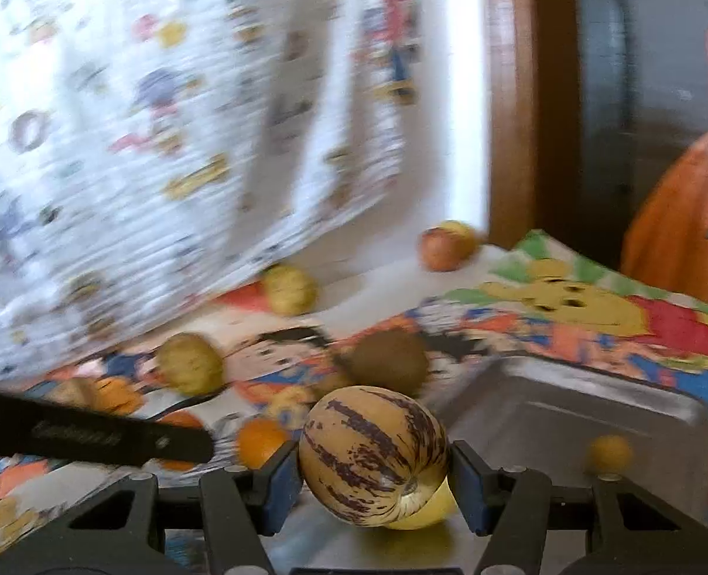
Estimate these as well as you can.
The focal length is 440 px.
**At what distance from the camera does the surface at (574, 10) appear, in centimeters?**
60.5 cm

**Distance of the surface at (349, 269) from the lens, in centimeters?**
59.3 cm

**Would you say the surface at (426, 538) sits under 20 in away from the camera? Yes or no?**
yes

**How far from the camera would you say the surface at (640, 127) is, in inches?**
24.5 in

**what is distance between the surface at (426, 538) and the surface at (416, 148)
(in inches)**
21.5 in

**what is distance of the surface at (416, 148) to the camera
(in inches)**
24.6 in

